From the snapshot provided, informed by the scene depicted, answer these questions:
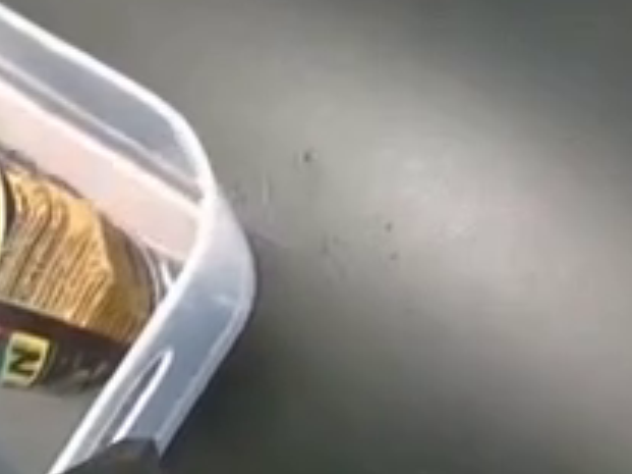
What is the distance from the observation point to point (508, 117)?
0.869 ft

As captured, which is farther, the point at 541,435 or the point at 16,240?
the point at 541,435

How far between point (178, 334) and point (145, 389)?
17 millimetres

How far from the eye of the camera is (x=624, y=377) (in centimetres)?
24.7

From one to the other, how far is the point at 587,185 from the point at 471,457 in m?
0.077

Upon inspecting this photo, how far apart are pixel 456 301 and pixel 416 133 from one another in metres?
0.047

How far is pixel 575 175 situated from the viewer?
0.259 metres

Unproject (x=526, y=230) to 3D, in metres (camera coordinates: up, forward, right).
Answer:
(0.001, 0.258, 0.056)

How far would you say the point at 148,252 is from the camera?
268 mm

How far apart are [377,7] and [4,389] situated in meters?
0.145

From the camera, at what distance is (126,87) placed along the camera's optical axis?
0.630 feet

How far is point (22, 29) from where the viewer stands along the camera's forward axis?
0.650ft

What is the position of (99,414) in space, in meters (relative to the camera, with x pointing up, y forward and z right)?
(-0.032, 0.181, -0.039)

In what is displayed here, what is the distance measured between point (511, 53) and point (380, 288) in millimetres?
73

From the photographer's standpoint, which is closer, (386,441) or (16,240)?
(16,240)

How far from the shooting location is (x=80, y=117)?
0.277 metres

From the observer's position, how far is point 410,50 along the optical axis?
273mm

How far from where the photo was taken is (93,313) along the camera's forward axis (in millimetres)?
229

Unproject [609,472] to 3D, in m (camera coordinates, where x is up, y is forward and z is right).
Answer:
(-0.060, 0.243, 0.074)

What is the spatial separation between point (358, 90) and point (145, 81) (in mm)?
60
